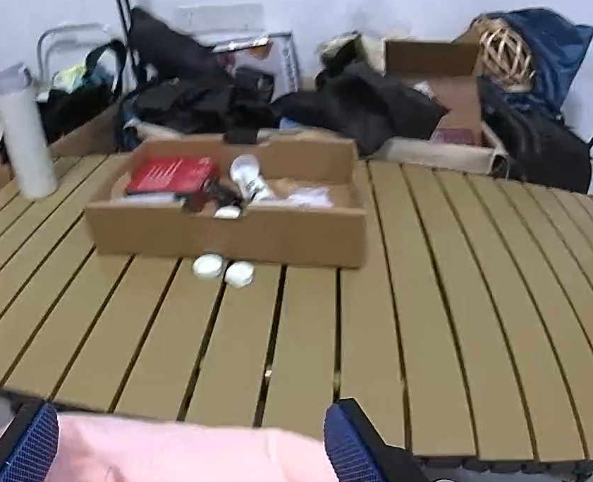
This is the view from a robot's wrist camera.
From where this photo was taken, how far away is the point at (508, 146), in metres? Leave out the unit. 0.765
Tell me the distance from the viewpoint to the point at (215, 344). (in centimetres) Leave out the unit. 37.1
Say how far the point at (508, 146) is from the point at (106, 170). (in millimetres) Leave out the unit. 748
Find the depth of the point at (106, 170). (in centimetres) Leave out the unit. 69.3
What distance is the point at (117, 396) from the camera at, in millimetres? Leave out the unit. 316
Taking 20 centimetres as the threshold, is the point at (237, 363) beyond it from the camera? yes
